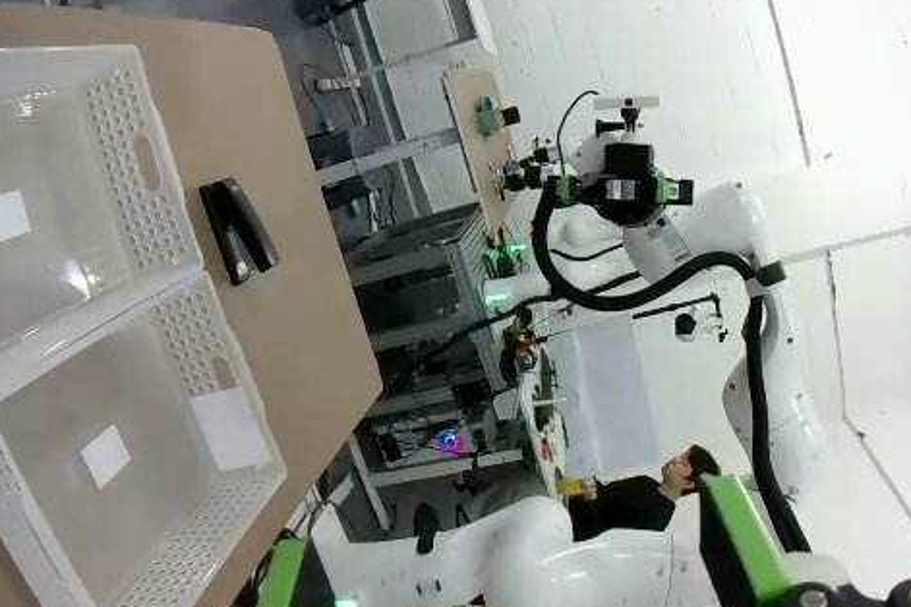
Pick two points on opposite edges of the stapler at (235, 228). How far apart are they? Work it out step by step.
True span ≈ 5.6 cm
Opposite edges: (214, 238), (261, 218)
Span in pixels = √((261 - 214)² + (238 - 218)²) = 51 px
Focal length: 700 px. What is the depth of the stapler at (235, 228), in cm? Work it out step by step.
Depth = focal length · true span / span in pixels = 700 · 5.6 / 51 = 76.9 cm
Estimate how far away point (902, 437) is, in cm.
330.4
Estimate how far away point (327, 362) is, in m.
0.931
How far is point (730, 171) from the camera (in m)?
3.375
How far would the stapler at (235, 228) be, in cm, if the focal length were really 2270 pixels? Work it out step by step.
Depth = focal length · true span / span in pixels = 2270 · 5.6 / 51 = 249.3 cm
